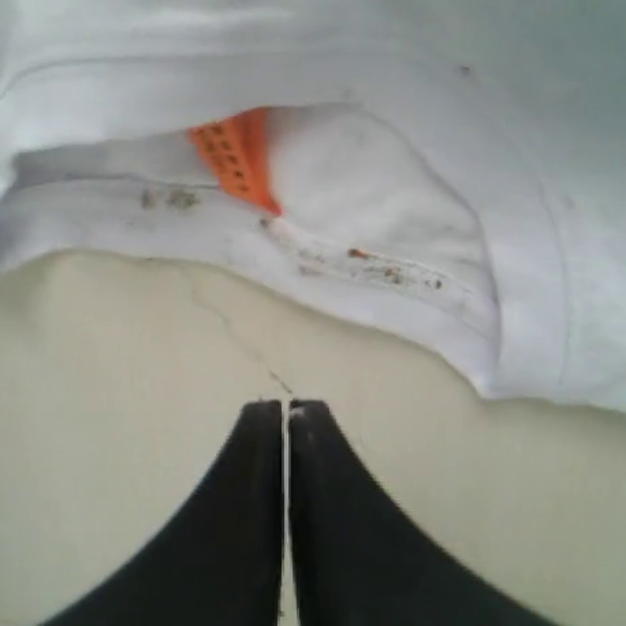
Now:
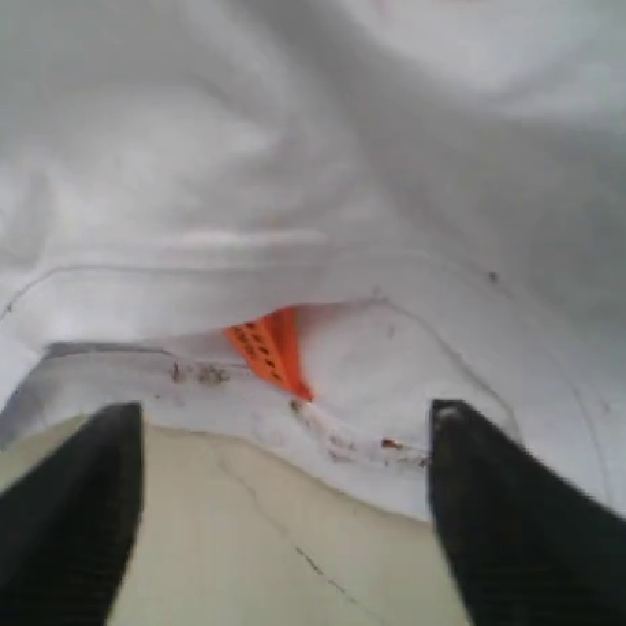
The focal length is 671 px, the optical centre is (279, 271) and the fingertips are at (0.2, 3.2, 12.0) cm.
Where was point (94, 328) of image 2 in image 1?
[59, 134]
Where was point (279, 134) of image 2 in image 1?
out of view
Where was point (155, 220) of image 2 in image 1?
[120, 3]
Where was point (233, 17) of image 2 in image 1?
out of view
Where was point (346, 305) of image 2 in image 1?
[316, 110]
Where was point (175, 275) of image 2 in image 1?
[140, 63]
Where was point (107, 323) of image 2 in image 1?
[71, 126]
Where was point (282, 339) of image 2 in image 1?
[251, 150]
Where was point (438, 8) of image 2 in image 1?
out of view
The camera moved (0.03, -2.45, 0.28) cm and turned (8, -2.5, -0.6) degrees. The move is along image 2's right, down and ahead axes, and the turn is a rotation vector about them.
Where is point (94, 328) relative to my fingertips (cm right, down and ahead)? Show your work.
Match in image 1: (59, 134)
Lens distortion: small
Without the rotation = (59, 134) rotated by (-8, 2.5, 0.6) degrees = (96, 229)
Shift in y = 229 − 328 = -99 px
Pixels from centre = 229 − 271 = -42 px
Depth = (focal length × move down − pixels from centre × move ahead) / shift = (671 × (-2.45) − (-42) × 0.28) / (-99) = (-1643.95 − (-11.76)) / (-99) = -1632.19 / (-99) = 16.5 cm
Right of the camera = (x − centre x) × depth / focal length = (94 − 279) × 16.5 / 671 = -4.5 cm
Down from the camera = (y − centre y) × depth / focal length = (328 − 271) × 16.5 / 671 = 1.4 cm
Offset = (right, down, depth) − fingertips = (-4.5, 1.4, 16.5) − (0.2, 3.2, 12.0) = (-4.7, -1.8, 4.5) cm
Would closing now pinch that exact spot? no
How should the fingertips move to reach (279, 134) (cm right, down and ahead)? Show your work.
Match in image 1: out of view, so can't triangulate
Depth by eye ≈ 12.4 cm
Right of the camera = (x − centre x) × depth / focal length = (279 − 279) × 12.4 / 671 = 0.0 cm
Down from the camera = (y − centre y) × depth / focal length = (134 − 271) × 12.4 / 671 = -2.5 cm
Offset = (right, down, depth) − fingertips = (0.0, -2.5, 12.4) − (0.2, 3.2, 12.0) = (-0.2, -5.7, 0.4) cm
Would closing now pinch that exact spot? no
